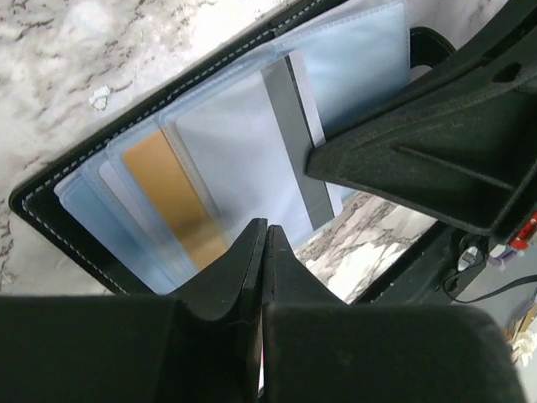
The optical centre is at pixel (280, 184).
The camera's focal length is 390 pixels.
(1) Assuming camera axes x right, y down, z forward, what's the position vector of the tan-gold credit card with respect to the gripper fingertips, in m?
Solution: [-0.036, -0.026, -0.019]
